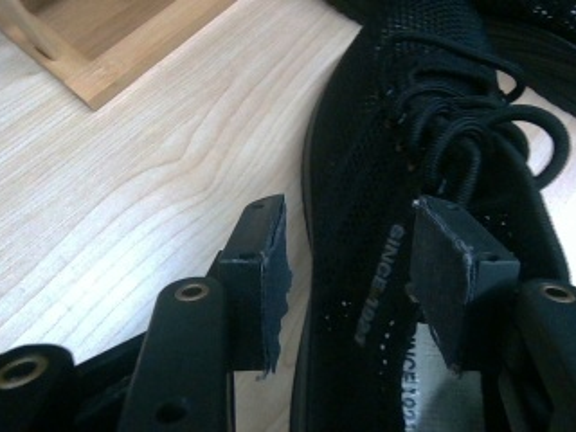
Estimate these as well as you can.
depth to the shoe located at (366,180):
6.1 inches
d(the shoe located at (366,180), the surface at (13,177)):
7.7 inches
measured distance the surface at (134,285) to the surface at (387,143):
5.7 inches
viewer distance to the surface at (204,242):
8.4 inches
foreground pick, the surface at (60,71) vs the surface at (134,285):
the surface at (134,285)
